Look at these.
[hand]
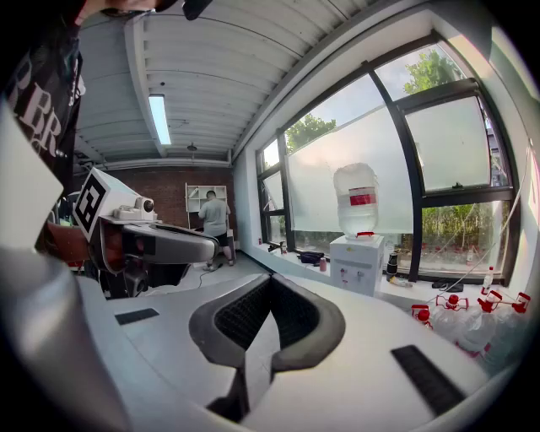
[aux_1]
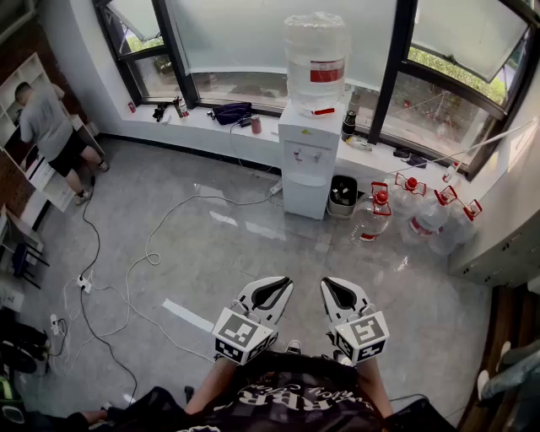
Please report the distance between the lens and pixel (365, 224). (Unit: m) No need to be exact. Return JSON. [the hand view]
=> {"estimate_m": 0.7}
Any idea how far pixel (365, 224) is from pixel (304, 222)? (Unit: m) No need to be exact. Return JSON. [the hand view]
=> {"estimate_m": 1.2}
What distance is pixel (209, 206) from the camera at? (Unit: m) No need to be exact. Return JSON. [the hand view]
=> {"estimate_m": 2.3}
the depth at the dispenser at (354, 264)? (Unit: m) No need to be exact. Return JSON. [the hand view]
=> {"estimate_m": 0.7}
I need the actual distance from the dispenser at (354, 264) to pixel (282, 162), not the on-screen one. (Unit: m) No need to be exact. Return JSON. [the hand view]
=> {"estimate_m": 1.9}
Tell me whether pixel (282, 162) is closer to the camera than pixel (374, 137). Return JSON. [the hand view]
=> {"estimate": false}
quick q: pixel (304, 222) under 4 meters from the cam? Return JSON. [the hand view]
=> {"estimate": true}
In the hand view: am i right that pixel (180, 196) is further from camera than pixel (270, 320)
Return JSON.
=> {"estimate": true}
